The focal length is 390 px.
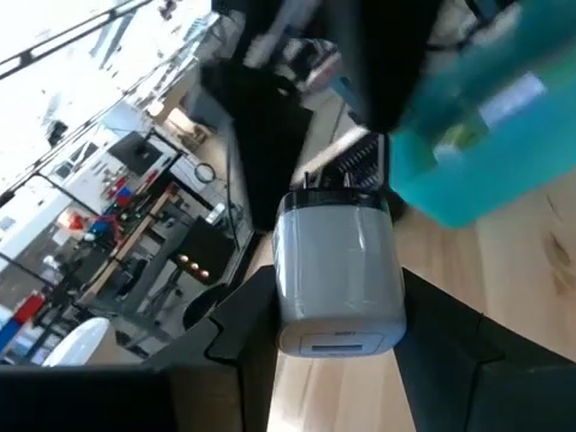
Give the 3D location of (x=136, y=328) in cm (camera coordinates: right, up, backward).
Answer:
(-132.0, -98.0, -342.9)

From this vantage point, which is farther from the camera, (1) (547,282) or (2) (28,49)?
(2) (28,49)

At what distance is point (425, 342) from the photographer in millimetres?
75

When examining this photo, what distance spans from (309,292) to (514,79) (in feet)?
1.46

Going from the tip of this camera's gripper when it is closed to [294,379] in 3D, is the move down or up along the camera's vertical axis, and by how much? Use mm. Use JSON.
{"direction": "down", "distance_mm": 140}

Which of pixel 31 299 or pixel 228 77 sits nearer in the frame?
pixel 228 77

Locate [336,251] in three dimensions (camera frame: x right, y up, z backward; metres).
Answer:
(0.011, -0.008, -0.085)

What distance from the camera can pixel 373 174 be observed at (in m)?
0.51

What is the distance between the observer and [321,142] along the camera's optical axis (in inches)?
139.69

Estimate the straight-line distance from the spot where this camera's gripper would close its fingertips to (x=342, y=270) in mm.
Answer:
28

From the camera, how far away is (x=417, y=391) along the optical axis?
3.15 inches

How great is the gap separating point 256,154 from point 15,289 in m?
3.76

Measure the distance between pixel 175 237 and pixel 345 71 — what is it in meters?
3.49

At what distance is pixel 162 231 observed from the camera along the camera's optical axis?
346.0 cm

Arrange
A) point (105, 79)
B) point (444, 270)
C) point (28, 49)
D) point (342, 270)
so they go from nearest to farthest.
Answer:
1. point (342, 270)
2. point (444, 270)
3. point (28, 49)
4. point (105, 79)

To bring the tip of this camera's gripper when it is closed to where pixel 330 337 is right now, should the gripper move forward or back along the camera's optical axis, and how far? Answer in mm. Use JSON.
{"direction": "back", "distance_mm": 25}

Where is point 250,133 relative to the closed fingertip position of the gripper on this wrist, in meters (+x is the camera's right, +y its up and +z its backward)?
(-0.032, 0.057, -0.067)

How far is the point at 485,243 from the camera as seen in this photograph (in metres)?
0.30

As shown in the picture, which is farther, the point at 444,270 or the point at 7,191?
the point at 7,191

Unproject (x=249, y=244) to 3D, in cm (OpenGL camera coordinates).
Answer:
(-6.9, -5.1, -70.2)

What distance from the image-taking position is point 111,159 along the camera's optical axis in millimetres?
3580

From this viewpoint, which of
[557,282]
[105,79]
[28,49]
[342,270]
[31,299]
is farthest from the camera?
[105,79]

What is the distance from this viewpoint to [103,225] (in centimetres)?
340.7

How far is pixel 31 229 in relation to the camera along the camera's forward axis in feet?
10.75

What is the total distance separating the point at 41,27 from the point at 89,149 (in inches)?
41.61

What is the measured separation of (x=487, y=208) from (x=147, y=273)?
11.049 ft

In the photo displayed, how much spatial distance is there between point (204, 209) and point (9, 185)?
158.4 centimetres
